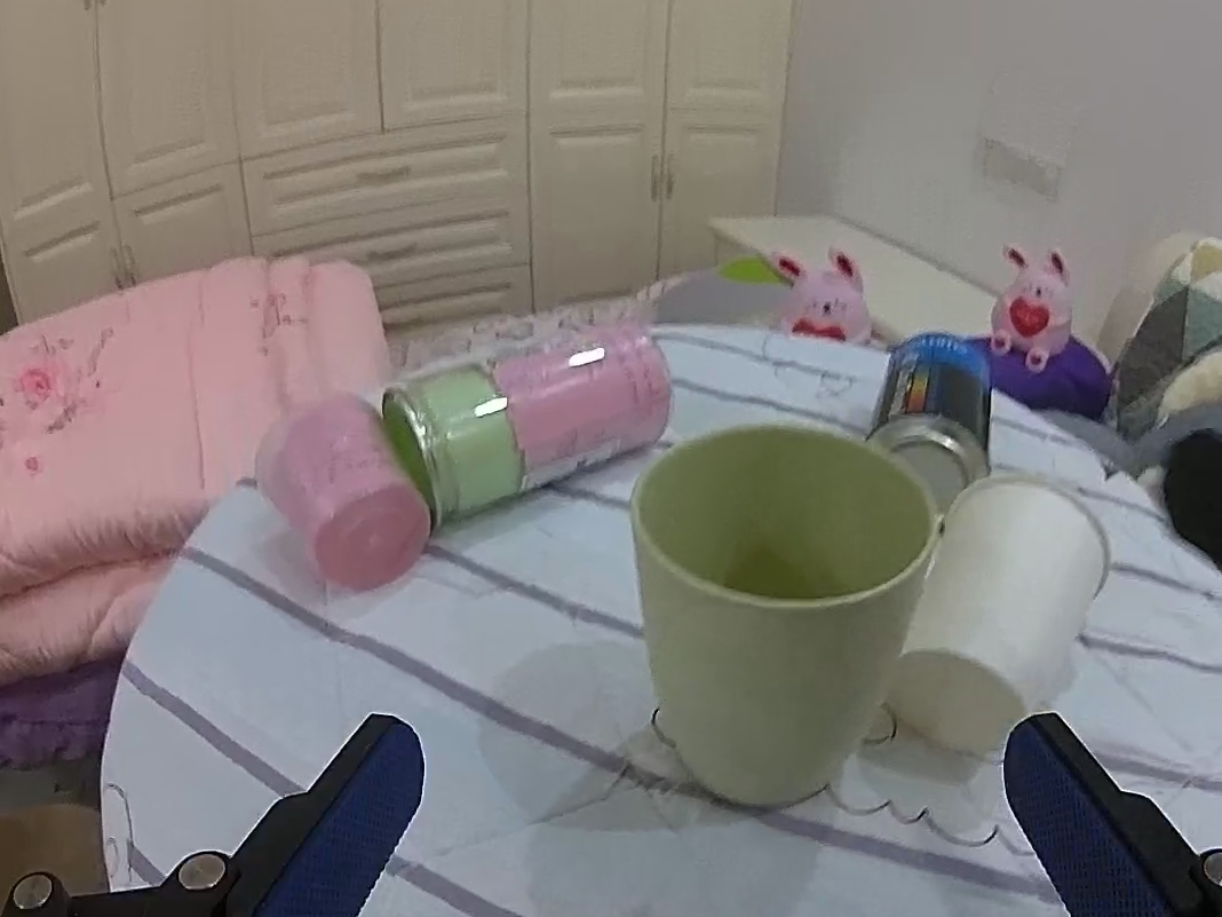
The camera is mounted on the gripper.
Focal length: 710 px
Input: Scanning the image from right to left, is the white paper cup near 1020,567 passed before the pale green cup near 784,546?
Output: yes
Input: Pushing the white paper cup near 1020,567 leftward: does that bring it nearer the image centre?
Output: yes
